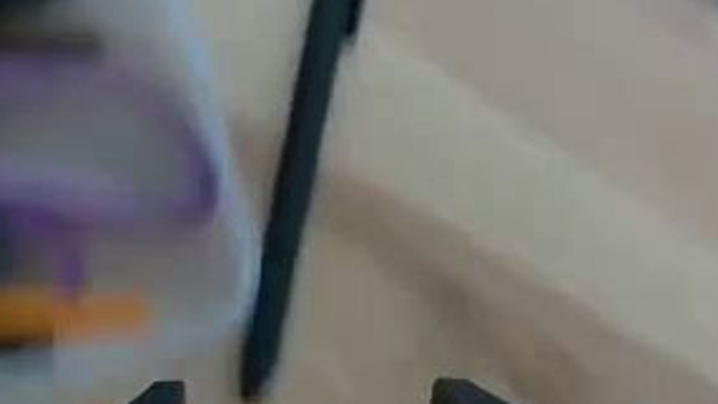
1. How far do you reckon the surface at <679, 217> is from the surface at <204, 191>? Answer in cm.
12.8
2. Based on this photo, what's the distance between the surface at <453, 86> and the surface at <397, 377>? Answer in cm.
8.2
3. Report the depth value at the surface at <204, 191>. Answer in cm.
22.1
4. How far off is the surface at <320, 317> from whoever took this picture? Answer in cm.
22.3
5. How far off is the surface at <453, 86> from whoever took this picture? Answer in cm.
23.5
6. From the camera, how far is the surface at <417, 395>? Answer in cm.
22.2
